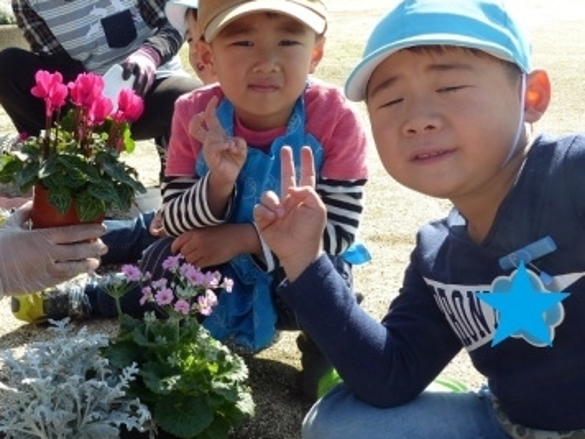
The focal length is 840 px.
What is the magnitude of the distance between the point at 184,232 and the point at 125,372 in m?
0.82

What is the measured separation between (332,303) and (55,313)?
1.43m

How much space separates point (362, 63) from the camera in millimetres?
1545

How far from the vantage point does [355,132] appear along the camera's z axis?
7.74 feet

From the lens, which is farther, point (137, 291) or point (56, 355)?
point (137, 291)

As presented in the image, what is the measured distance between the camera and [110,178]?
5.70 ft

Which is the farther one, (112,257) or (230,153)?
(112,257)

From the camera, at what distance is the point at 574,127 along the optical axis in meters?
5.79

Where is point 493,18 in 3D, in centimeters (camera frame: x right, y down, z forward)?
(35, -35, 153)

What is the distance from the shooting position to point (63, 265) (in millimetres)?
1761

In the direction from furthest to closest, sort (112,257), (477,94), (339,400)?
(112,257)
(339,400)
(477,94)

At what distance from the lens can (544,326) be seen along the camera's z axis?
155 centimetres

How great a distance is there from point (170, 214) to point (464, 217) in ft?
3.04

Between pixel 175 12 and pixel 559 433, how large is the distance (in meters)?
2.49

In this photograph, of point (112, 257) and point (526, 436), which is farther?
point (112, 257)

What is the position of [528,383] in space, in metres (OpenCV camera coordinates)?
(0.44, 0.31, 1.63)

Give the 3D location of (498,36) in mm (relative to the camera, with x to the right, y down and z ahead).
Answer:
(354, -316, 1515)

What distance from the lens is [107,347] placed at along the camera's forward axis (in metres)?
1.66

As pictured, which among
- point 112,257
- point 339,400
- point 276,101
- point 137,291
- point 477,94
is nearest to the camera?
point 477,94

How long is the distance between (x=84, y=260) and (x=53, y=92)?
14.6 inches

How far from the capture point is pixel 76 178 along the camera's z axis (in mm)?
1691

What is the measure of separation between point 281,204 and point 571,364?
61cm

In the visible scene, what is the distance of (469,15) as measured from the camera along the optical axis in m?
1.51
